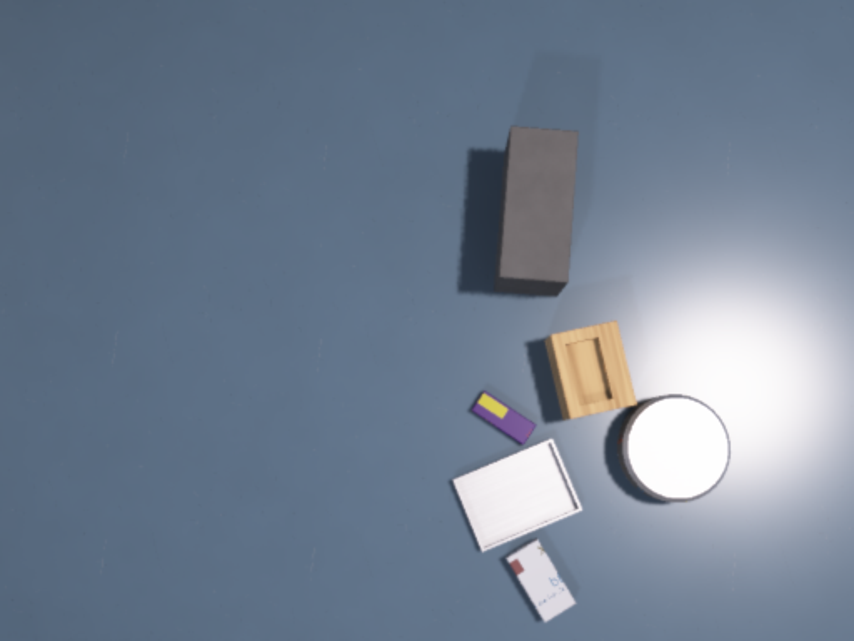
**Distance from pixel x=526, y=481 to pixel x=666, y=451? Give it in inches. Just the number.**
4.5

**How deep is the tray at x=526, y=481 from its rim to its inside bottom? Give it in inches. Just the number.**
0.3

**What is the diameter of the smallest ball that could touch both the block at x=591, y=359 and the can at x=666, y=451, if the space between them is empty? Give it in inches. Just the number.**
0.2

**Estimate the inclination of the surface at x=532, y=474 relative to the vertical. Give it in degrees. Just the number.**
90

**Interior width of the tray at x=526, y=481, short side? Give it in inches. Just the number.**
2.3

